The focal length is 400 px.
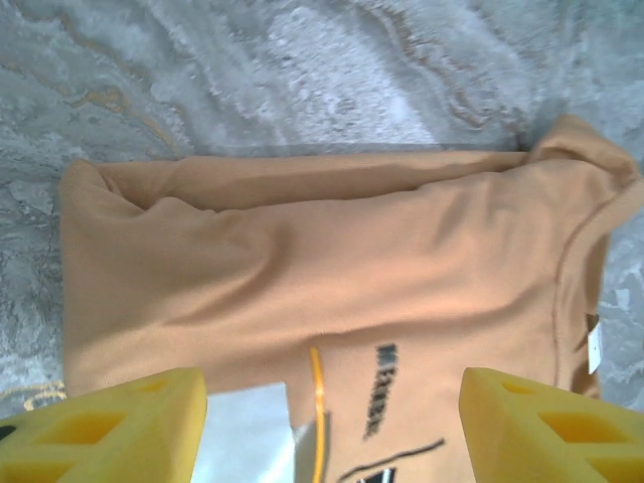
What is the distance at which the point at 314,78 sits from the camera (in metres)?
0.148

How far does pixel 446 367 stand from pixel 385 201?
0.076 m

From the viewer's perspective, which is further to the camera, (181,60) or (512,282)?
(512,282)

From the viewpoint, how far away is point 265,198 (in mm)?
137

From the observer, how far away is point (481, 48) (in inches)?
7.80

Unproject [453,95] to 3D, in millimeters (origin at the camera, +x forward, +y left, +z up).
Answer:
(191, -61, 71)

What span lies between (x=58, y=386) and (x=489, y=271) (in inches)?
6.46

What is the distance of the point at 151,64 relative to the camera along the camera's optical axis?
0.118 meters

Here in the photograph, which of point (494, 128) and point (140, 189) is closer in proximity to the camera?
point (140, 189)

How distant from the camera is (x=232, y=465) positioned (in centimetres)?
12.6

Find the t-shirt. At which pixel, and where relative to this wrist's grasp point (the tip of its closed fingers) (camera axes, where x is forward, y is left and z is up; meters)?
(332, 252), offset (0.040, -0.001, 0.032)

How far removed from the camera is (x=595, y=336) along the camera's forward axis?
233 millimetres

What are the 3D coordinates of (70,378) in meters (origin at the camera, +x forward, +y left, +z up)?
(0.107, 0.070, -0.037)

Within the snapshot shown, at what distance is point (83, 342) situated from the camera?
107 mm

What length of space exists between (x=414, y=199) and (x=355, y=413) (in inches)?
3.28

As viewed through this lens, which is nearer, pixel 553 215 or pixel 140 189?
pixel 140 189

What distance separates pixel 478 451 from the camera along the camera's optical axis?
83 millimetres
